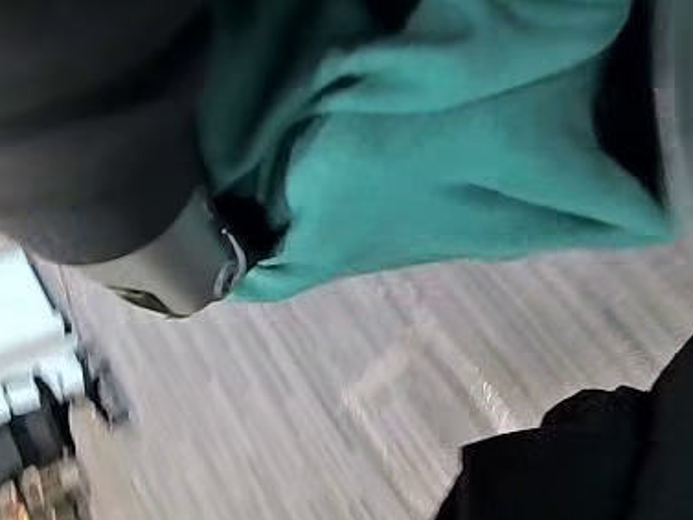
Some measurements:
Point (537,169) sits 100 mm from the camera.
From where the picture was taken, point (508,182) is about 101 mm away.
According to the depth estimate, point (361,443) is 1374 mm from the camera.
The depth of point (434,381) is 1154 mm.
